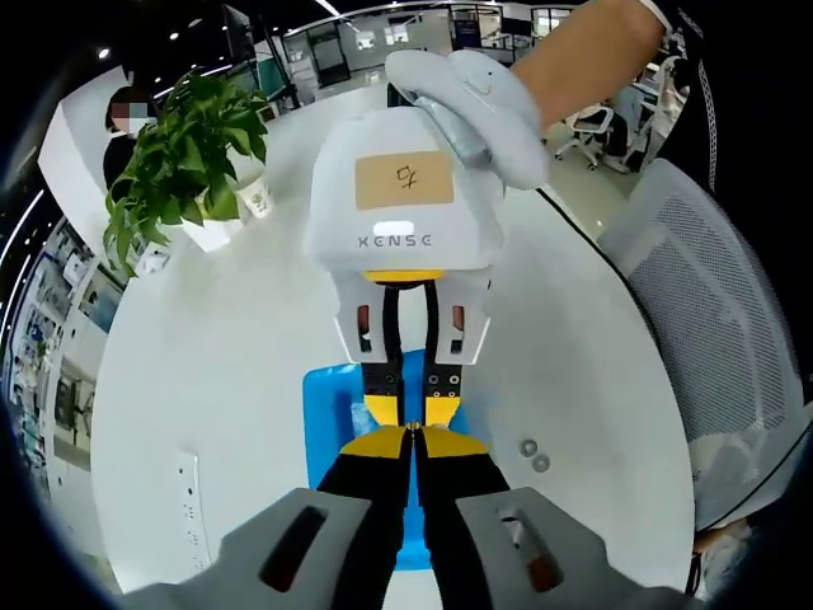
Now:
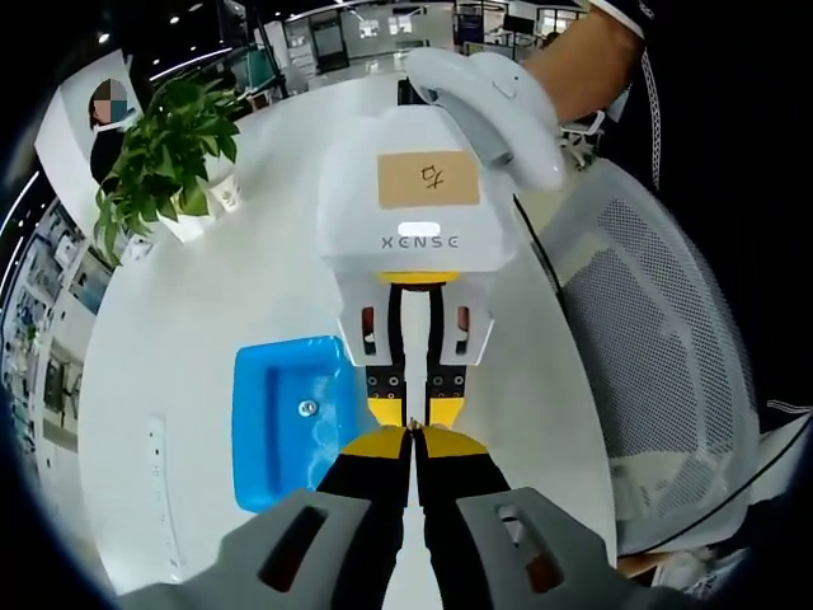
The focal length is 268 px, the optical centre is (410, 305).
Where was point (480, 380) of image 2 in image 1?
[577, 380]
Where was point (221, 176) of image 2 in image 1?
[250, 177]
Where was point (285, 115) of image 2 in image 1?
[302, 123]
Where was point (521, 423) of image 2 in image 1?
[616, 418]
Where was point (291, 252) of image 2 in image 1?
hidden
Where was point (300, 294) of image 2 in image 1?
hidden
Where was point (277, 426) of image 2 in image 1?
hidden
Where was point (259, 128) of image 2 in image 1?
[276, 137]
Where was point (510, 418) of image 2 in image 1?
[607, 415]
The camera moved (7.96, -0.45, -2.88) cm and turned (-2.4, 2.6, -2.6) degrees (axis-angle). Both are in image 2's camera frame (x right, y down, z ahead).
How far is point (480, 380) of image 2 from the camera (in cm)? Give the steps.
In image 1: (577, 380)
Lens distortion: too large to triangulate
Depth ≈ 25.7 cm
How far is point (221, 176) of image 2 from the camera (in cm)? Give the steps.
In image 1: (250, 177)
Lens distortion: too large to triangulate
Depth ≈ 40.6 cm
